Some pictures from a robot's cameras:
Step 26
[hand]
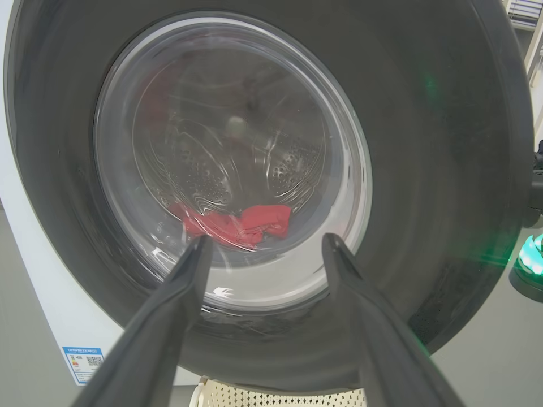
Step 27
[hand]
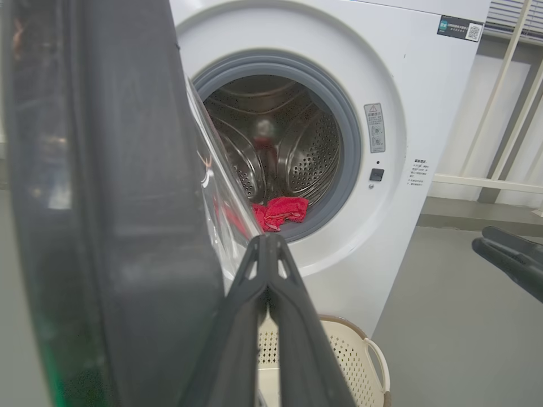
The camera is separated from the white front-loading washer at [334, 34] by 39.9 centimeters.
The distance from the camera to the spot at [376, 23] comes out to 38.3 centimeters.
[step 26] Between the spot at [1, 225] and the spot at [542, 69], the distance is 236.9 centimeters.
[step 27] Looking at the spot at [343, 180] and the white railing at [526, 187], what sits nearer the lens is the spot at [343, 180].
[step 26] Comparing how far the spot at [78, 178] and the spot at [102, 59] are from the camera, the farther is the spot at [78, 178].
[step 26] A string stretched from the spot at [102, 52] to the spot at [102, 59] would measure 0.7 centimeters.
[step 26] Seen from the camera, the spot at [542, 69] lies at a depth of 121.1 centimeters.
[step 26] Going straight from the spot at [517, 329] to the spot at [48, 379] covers 116.1 centimeters.
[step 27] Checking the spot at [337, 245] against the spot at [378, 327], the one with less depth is the spot at [337, 245].
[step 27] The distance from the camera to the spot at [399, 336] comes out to 73.7 centimeters.
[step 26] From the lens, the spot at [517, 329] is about 73.5 centimeters away.
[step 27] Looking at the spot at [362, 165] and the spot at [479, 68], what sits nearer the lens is the spot at [362, 165].
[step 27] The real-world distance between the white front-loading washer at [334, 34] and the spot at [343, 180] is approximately 22.2 centimeters.
